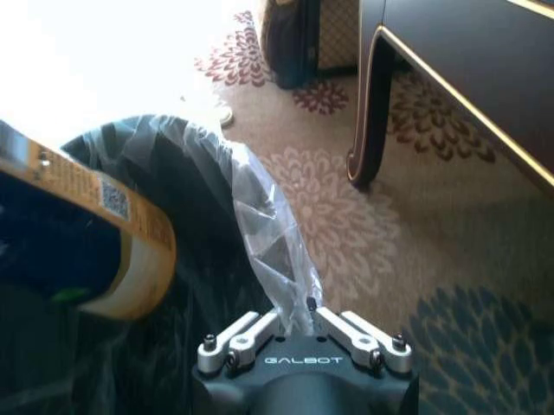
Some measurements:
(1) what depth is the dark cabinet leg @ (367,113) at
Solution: 0.632 m
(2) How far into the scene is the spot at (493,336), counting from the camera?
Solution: 0.502 m
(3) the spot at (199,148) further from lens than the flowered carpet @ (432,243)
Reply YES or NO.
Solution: NO
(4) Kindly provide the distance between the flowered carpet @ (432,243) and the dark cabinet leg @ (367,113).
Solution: 0.262 m
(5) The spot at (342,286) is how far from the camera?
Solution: 0.572 m
